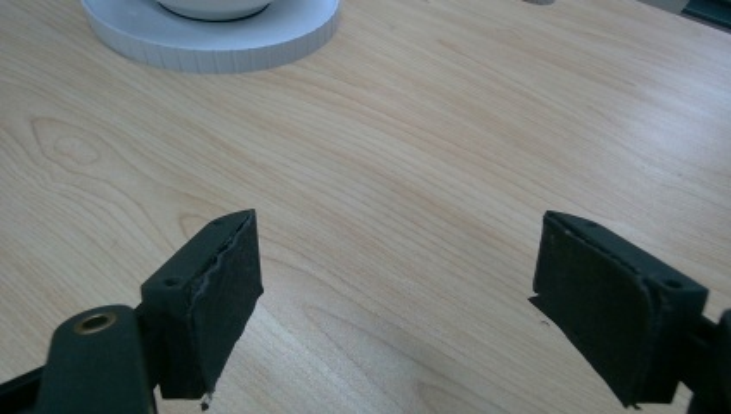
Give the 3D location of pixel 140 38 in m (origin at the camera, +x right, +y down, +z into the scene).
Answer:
(-0.127, -0.095, 0.210)

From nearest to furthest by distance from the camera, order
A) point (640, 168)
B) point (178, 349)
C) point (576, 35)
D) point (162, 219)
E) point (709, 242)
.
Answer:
point (178, 349)
point (162, 219)
point (709, 242)
point (640, 168)
point (576, 35)

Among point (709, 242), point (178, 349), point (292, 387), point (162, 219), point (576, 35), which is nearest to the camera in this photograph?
point (178, 349)

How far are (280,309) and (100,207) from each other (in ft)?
0.294

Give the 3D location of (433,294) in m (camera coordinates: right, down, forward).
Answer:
(0.028, 0.036, 0.153)

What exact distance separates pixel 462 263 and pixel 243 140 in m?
0.123

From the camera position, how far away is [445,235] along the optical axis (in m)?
0.171

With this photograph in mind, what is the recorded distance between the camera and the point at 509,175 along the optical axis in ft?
0.661

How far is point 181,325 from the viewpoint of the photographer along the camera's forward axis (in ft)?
0.205

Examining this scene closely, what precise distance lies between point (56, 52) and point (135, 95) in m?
0.063

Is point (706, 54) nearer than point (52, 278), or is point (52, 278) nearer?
point (52, 278)

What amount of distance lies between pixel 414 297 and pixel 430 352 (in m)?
0.022

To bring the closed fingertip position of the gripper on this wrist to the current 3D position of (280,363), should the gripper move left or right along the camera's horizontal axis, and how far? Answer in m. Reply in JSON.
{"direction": "left", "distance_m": 0.038}

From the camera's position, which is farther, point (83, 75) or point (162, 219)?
point (83, 75)

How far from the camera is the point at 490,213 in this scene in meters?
0.183

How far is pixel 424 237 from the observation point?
0.555 ft

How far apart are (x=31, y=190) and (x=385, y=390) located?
16.6 cm

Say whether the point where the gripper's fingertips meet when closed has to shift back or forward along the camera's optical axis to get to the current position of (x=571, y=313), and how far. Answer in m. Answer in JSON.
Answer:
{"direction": "back", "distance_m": 0.028}

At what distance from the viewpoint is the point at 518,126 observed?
0.748 ft

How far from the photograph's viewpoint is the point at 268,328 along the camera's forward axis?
0.444 feet

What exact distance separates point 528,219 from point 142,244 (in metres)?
0.173

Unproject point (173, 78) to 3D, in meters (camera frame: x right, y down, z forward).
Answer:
(-0.110, -0.074, 0.214)

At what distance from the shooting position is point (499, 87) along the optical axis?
0.252m

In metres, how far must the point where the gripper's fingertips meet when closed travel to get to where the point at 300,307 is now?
0.054

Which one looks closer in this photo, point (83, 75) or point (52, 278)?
point (52, 278)

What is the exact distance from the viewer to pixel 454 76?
25.3 cm

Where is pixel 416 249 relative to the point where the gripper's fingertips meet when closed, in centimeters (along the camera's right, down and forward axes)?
(1.4, 1.2, 5.2)
